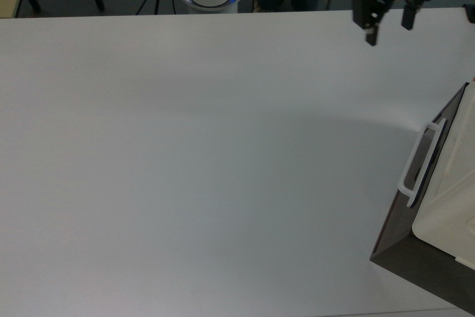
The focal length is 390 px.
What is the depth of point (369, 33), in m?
0.614
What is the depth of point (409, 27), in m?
0.638
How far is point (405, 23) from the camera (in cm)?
64.2
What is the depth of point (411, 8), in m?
0.615
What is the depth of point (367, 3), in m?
0.561
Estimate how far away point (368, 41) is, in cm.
62.6
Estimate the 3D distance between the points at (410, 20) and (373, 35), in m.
0.070
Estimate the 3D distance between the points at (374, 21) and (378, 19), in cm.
0.8
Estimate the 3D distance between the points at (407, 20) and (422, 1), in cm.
3.5
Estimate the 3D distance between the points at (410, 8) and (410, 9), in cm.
0.2
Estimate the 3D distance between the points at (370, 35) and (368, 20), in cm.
3.7
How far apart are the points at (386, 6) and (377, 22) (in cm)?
2.8
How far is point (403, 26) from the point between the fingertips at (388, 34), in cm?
3.2
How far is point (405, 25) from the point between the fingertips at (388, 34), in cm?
3.2
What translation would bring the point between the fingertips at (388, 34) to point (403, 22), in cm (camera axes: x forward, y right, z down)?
0.2, 2.5, -2.1
